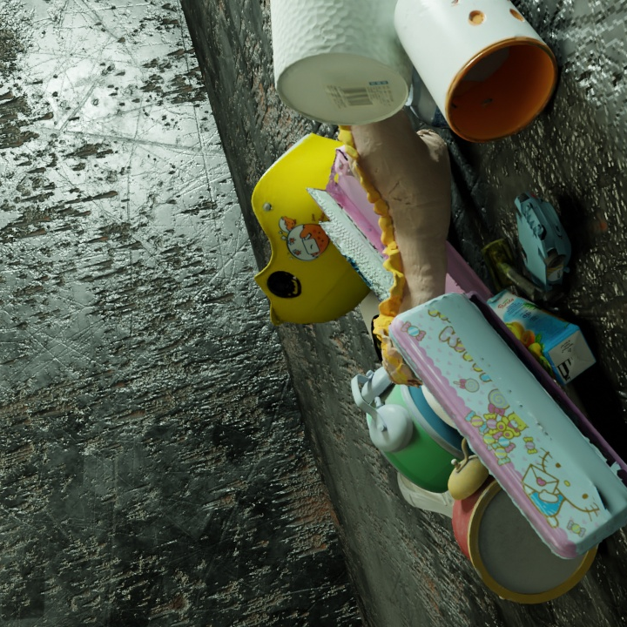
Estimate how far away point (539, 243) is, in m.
0.587
